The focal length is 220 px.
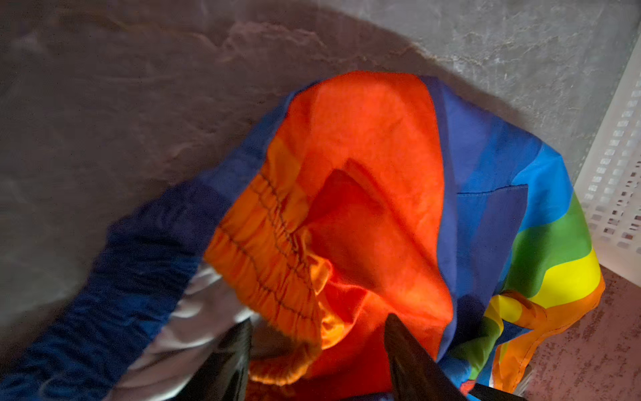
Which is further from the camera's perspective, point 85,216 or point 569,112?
point 569,112

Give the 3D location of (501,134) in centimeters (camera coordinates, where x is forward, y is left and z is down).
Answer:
(14.2, -11.6, -3.8)

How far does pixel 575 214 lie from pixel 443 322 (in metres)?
0.204

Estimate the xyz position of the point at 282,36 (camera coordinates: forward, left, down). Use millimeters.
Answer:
(83, 13, -56)

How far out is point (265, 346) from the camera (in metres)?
0.098

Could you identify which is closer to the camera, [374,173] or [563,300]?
[374,173]

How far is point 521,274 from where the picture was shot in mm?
239

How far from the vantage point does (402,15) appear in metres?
0.105

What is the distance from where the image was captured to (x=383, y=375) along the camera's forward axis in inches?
4.27

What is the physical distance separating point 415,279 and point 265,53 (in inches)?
4.22

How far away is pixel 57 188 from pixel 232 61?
0.207 feet

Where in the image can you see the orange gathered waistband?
[270,250]

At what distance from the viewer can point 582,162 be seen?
291 millimetres

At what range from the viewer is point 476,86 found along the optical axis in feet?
0.480

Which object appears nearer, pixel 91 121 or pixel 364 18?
pixel 91 121

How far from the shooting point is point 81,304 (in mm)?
68

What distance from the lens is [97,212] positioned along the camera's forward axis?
0.233 feet

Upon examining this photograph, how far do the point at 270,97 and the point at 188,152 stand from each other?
35 millimetres
